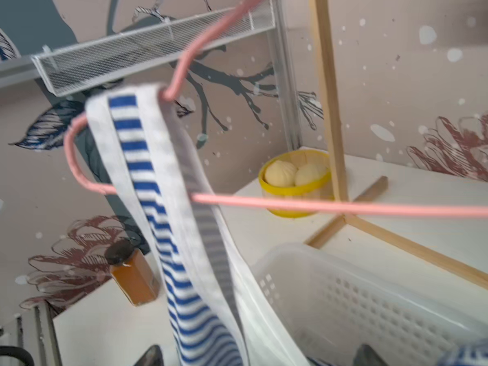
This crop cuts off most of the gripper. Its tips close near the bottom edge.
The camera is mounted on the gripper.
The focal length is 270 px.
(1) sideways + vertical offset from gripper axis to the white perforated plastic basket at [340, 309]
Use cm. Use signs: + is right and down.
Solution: 9.6, 15.8
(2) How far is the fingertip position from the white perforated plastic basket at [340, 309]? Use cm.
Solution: 25.2
